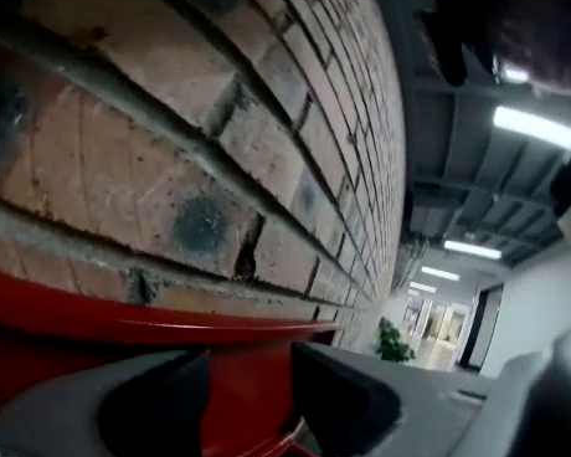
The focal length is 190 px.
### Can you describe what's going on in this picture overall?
This is a tilted, close-up view along a wall inside a building, with a glossy red surface below it and dark gripper parts at the edges. Further back, a bright corridor opens up under a grey ceiling with long lights. The nearby parts are partly blurred, and there is a green plant in the distance.

### How far apart are the spot at pixel (175, 246) and the spot at pixel (91, 272) in real space, point to point in cm? Return JSON.
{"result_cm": 4.0}

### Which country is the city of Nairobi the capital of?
Nairobi is the capital of Kenya.

### Estimate the camera's range to the brick wall seen at (168, 106). Give it in cm. Return JSON.
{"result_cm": 6.9}

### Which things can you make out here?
I can make out a brick wall, a red glossy surface, dark gripper parts, a green plant, ceiling lights, a white wall and a corridor.

### What's the depth of the spot at pixel (175, 246) in this frame in cm? Return JSON.
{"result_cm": 8.1}

